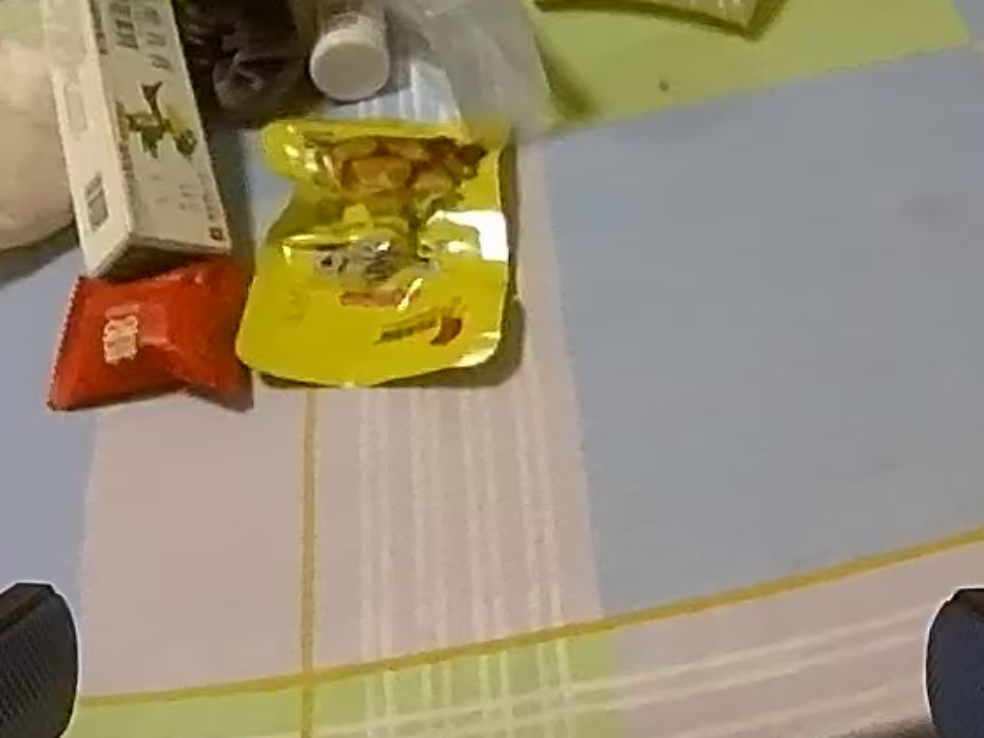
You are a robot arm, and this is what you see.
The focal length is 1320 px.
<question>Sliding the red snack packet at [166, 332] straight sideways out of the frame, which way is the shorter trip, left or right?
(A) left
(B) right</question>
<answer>(A) left</answer>
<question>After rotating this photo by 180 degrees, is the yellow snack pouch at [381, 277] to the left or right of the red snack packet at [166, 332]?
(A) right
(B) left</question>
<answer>(B) left</answer>
